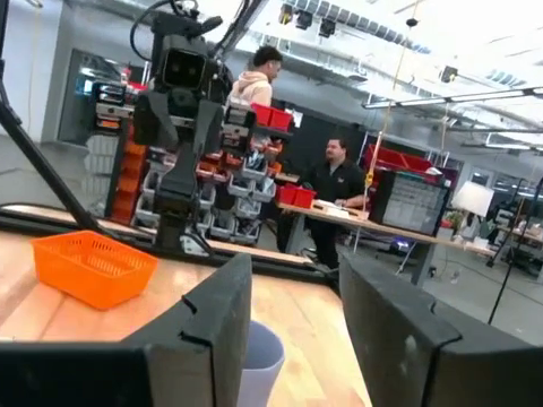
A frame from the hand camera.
### Estimate the camera's range to the orange bin at (87, 273).
Maybe 47.3 cm.

### 25 cm wide hole, the orange bin at (87, 273) pass or not
Answer yes or no.
Yes

